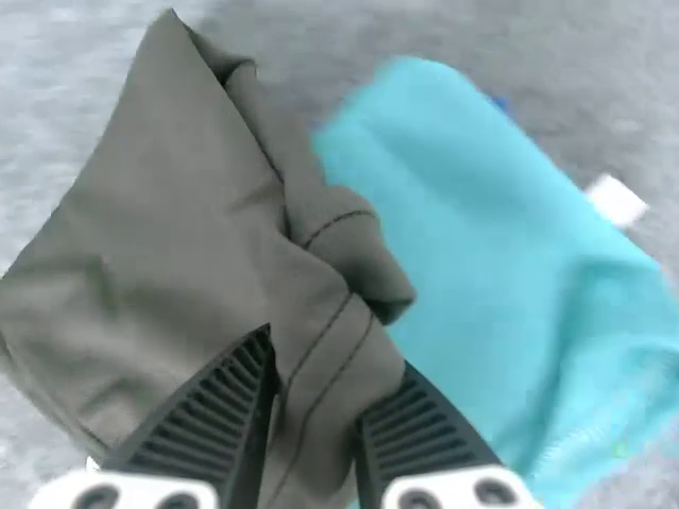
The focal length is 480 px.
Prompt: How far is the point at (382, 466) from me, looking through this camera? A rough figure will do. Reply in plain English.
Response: I'd say 8 cm.

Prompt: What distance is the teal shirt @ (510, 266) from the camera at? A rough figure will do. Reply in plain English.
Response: Looks like 17 cm.

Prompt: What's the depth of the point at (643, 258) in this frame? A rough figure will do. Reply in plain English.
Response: Depth: 16 cm.

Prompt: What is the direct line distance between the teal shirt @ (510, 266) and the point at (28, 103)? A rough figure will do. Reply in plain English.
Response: ~22 cm

